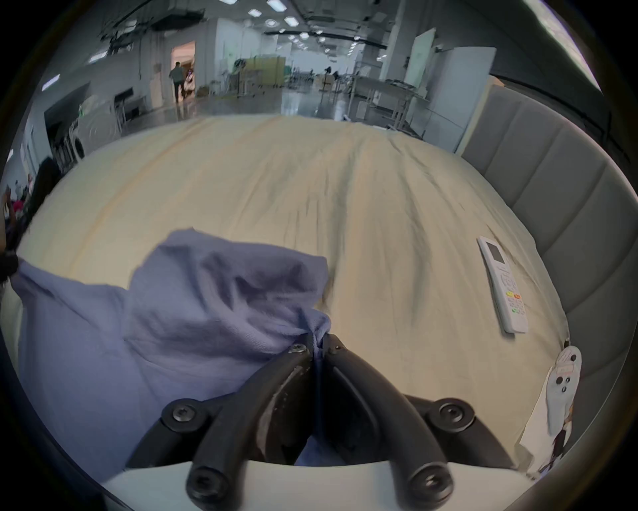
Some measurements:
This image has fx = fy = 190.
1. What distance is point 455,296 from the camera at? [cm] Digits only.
17.1
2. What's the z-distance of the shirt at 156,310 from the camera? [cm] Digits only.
9.7
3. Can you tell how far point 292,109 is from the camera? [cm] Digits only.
260.5
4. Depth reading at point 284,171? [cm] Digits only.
26.7
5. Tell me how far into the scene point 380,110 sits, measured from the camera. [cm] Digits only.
360.1
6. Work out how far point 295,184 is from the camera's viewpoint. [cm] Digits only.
24.9
